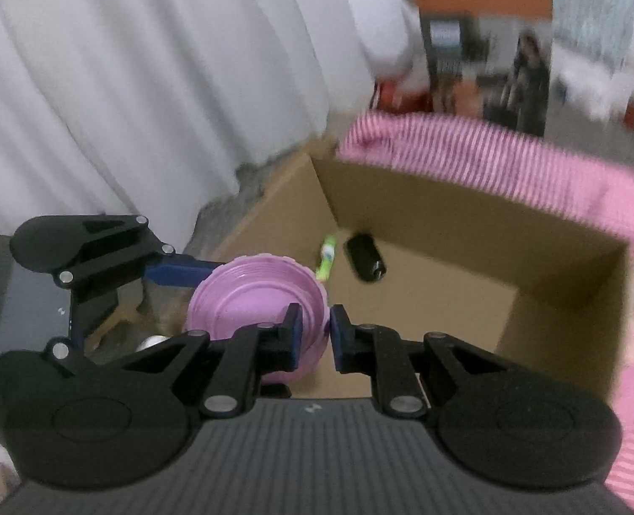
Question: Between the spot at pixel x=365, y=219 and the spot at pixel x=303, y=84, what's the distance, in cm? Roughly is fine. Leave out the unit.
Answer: 114

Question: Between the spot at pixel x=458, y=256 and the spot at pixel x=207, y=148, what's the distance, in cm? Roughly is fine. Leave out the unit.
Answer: 109

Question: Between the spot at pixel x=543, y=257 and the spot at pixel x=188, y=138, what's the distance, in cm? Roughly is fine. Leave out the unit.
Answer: 116

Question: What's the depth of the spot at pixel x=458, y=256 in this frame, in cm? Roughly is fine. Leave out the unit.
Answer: 30

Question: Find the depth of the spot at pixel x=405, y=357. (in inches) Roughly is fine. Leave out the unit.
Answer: 3

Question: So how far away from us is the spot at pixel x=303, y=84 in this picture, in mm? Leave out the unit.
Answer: 1232

